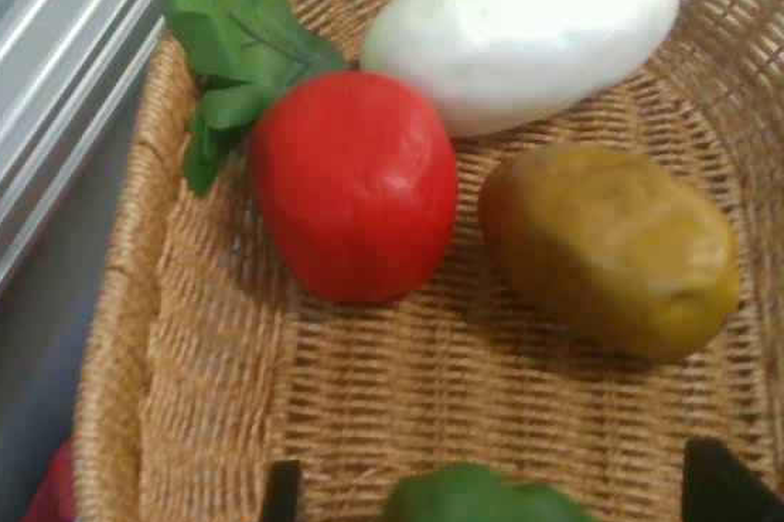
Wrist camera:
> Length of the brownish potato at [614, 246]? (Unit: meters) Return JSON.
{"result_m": 0.088}
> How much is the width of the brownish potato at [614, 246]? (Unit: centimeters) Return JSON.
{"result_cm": 5.7}
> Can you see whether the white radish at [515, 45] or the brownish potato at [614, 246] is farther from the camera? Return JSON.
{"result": "white radish"}
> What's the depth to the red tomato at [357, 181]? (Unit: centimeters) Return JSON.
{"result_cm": 26.9}
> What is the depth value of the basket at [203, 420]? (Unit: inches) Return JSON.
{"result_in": 11.4}
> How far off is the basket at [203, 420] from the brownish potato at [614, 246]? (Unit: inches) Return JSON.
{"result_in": 5.7}
